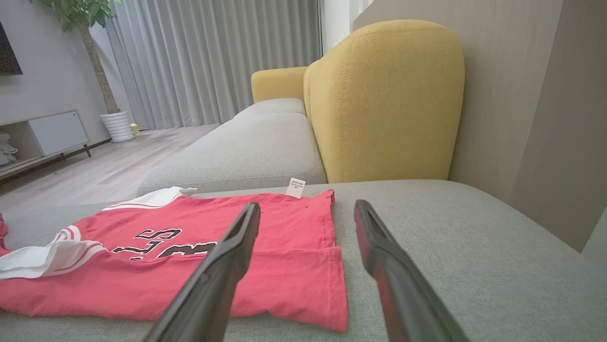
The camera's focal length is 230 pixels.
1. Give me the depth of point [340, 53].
about 530 mm
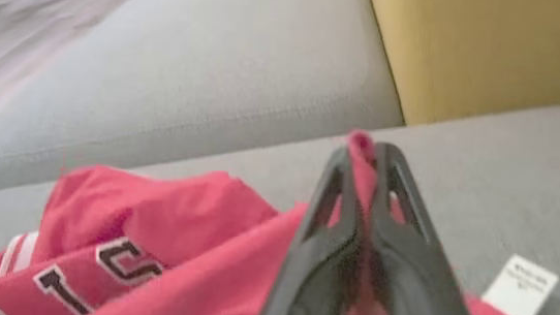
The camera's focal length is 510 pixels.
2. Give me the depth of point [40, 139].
about 674 mm
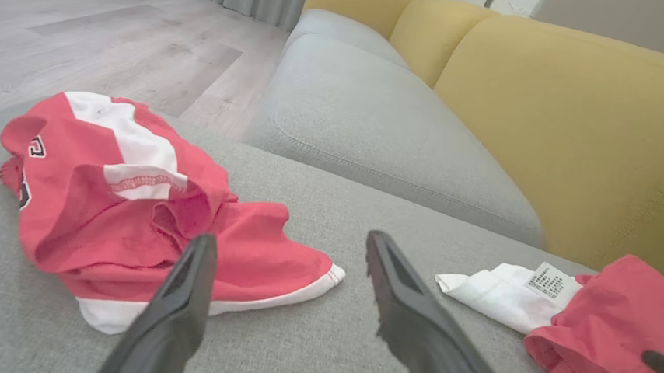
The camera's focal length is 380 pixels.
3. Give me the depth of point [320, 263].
about 266 mm
